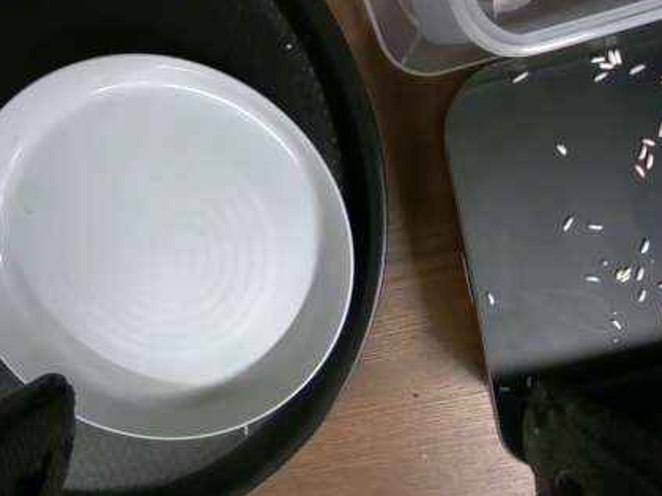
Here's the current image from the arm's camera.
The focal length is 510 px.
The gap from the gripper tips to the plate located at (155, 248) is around 17.5 cm.
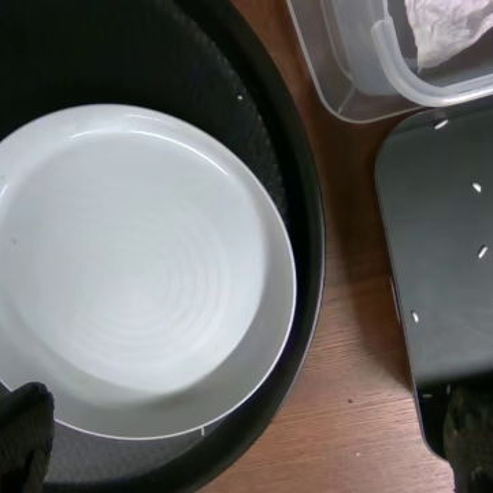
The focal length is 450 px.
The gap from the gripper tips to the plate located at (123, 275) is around 17.5 cm.
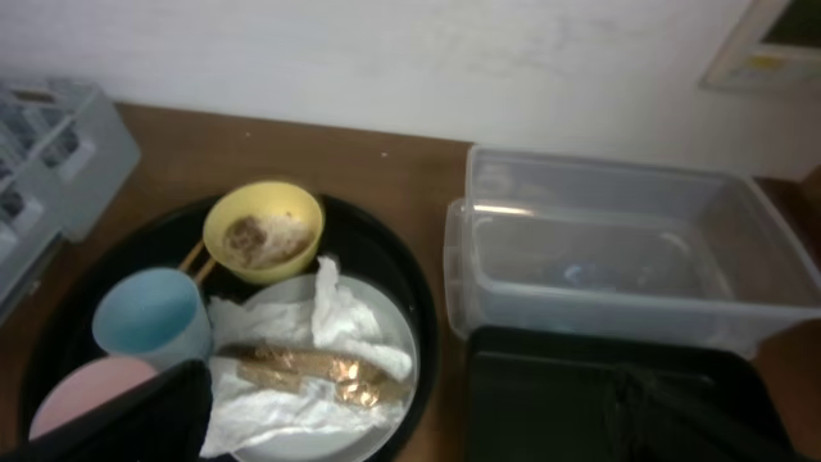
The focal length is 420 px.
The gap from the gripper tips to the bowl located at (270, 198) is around 41.9 cm.
